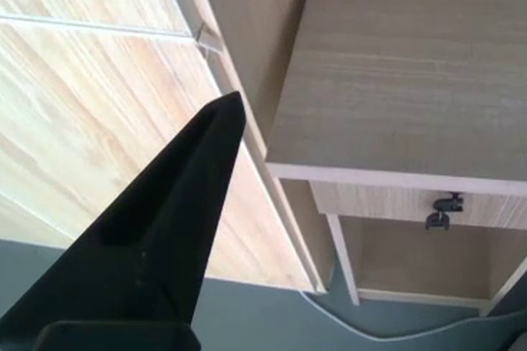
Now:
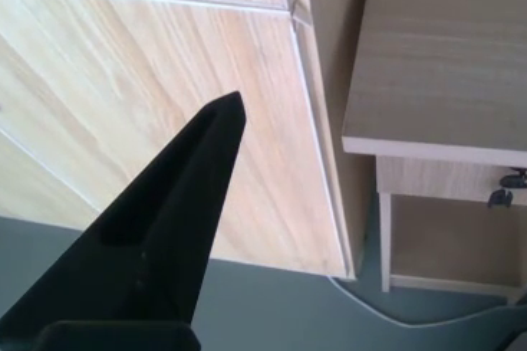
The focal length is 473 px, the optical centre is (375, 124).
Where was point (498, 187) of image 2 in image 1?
[433, 211]
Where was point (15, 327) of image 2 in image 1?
on the gripper
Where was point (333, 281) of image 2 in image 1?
[304, 294]
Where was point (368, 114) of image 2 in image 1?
[294, 138]
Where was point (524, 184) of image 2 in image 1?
[458, 207]
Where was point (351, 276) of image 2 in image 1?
[320, 290]
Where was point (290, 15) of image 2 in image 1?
[196, 41]
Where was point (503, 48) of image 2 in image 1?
[438, 66]
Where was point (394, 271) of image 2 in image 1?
[360, 285]
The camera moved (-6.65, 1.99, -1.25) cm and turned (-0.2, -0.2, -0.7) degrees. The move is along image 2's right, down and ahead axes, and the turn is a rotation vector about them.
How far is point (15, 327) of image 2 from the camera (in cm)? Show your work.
Match in image 1: it moves with the camera, so can't triangulate
Depth ≈ 6.7 cm
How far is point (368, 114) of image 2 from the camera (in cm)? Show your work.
Match in image 1: (294, 138)
Lens distortion: small
Corrected for the turn = (294, 138) rotated by (0.2, 0.2, 0.7) degrees = (296, 135)
Parallax in x = 296 − 368 = -72 px
Pixels from centre = 296 − 375 = -79 px
Depth = (focal length × move right − pixels from centre × move ahead) ÷ parallax = (473 × (-6.65) − (-79) × (-1.25)) ÷ (-72) = (-3145.45 − 98.75) ÷ (-72) = -3244.2 ÷ (-72) = 45.1 cm
